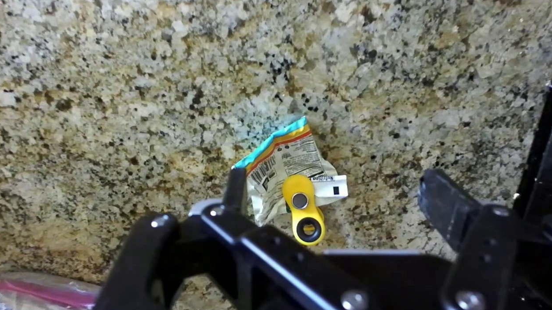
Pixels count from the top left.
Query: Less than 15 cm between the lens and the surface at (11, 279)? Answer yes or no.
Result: No
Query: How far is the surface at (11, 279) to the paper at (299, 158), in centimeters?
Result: 34.9 cm
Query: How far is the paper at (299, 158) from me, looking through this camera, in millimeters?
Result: 330 mm
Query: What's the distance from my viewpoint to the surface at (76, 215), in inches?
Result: 14.1 in
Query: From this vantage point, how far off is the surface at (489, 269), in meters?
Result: 0.081 m
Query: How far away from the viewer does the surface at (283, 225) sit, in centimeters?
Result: 37.2 cm
